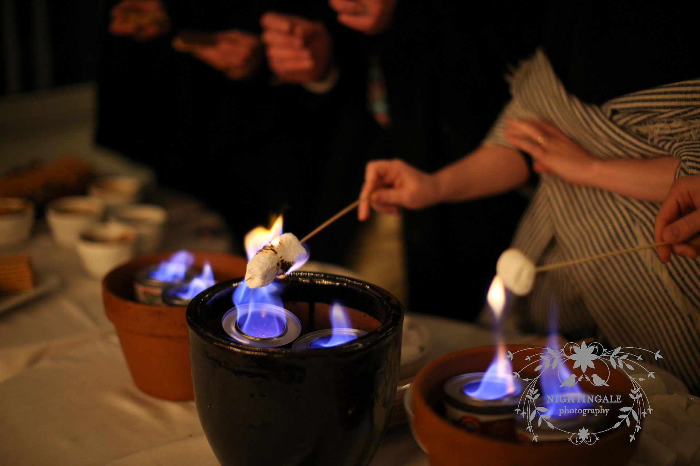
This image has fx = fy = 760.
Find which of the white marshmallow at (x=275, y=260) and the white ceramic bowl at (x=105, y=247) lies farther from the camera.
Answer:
the white ceramic bowl
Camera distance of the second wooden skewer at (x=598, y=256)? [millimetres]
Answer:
750 mm
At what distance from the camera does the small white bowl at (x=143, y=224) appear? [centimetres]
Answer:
128.8 cm
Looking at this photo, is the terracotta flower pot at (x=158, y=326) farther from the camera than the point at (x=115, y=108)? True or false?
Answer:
false
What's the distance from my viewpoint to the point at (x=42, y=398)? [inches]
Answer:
32.7 in
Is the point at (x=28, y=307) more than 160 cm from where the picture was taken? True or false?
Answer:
false
